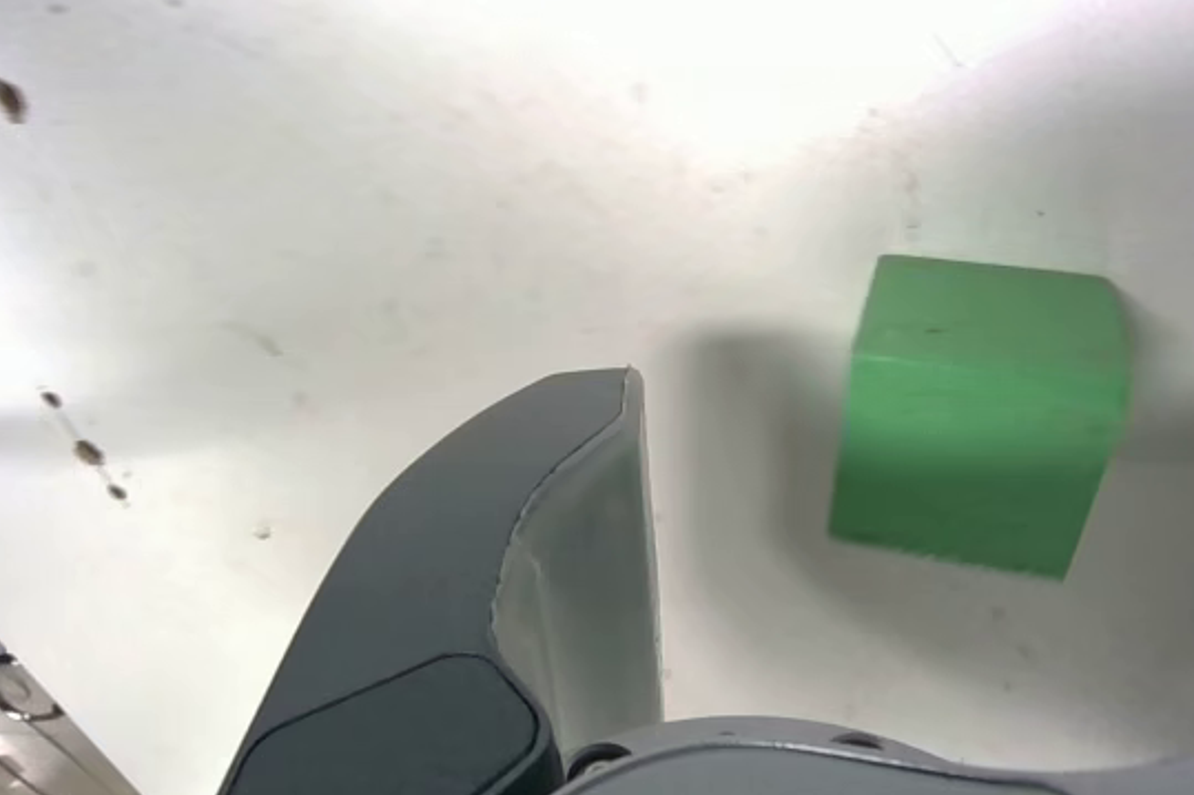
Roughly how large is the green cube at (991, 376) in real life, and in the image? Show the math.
True size ≈ 5.4 cm
Opposite edges: (965, 562), (1007, 266)
Size in pixels = √((1007 − 965)² + (562 − 266)²) = 299 px
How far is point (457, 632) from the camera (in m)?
0.078
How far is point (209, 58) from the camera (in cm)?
18.7
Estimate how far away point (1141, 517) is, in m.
0.177
